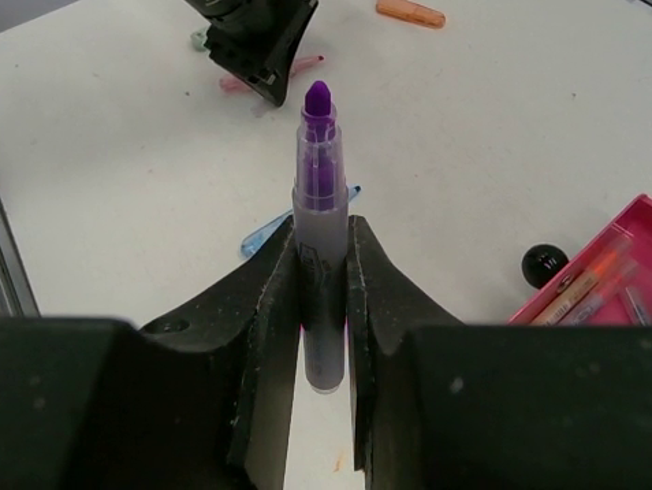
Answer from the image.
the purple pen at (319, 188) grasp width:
0.011m
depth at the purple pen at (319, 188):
0.102m
